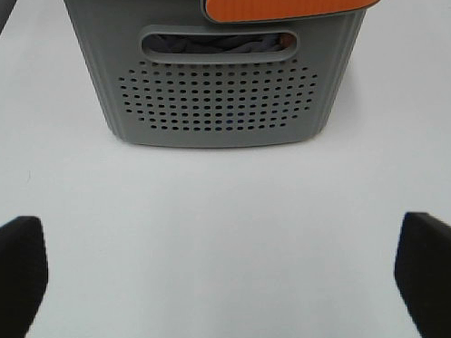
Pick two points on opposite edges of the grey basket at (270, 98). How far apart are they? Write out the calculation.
Actual size ≈ 23.4 cm
Opposite edges: (71, 21), (332, 101)
Size in the image = √((332 − 71)² + (101 − 21)²) = 273 px
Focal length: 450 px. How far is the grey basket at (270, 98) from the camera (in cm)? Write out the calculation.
Depth = focal length × actual size ÷ size in the image = 450 × 23.4 ÷ 273 = 38.6 cm
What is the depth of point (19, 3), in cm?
61.0
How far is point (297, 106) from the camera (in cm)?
40.4
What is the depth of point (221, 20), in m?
0.307
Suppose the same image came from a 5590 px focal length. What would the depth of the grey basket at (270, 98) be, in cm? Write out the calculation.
Depth = focal length × actual size ÷ size in the image = 5590 × 23.4 ÷ 273 = 479.1 cm
